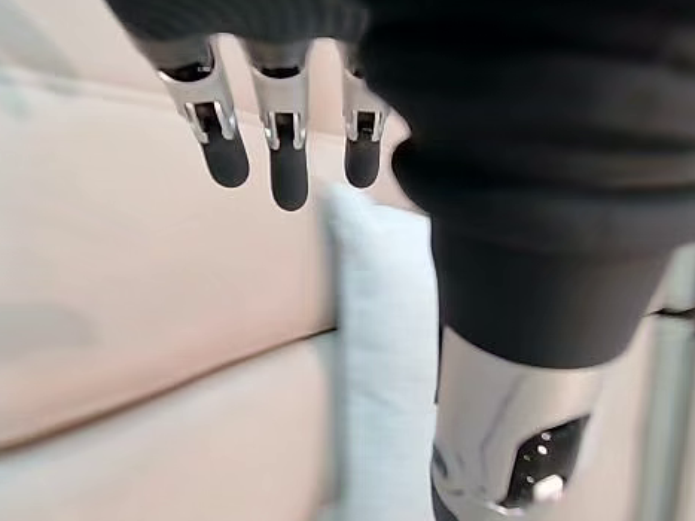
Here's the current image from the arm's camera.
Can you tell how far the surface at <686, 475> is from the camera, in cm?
Maybe 80.0 centimeters.
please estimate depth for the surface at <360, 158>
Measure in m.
Somewhere near 0.155 meters.
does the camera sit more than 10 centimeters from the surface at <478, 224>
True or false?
False.
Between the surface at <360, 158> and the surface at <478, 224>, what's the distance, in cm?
About 9.4 centimeters.
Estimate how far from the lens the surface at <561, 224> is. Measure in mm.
Somewhere near 63 millimeters.
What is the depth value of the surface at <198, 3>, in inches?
2.9 inches or so.
